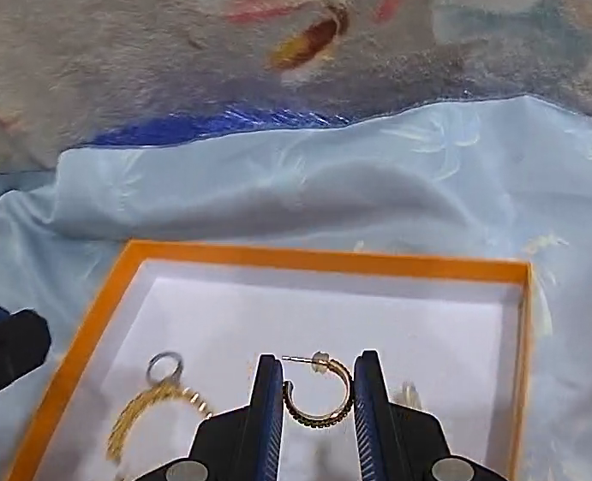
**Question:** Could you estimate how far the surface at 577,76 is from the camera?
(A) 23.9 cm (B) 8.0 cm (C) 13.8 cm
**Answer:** (A) 23.9 cm

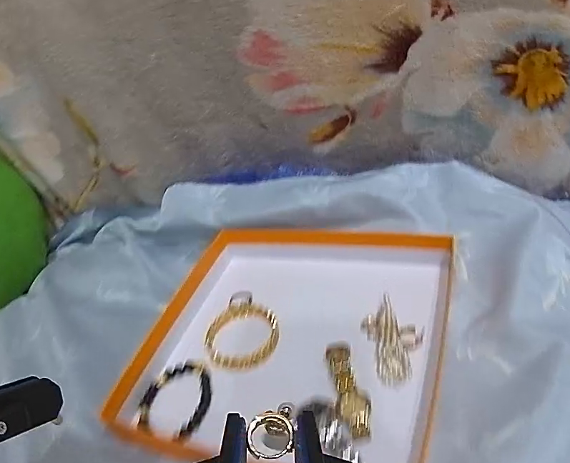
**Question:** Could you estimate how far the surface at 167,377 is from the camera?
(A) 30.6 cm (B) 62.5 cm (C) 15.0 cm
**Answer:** (A) 30.6 cm

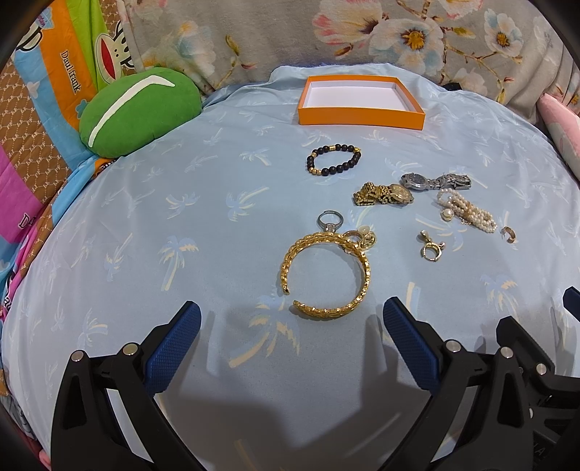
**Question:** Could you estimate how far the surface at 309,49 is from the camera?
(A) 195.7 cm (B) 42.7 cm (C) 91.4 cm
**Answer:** (B) 42.7 cm

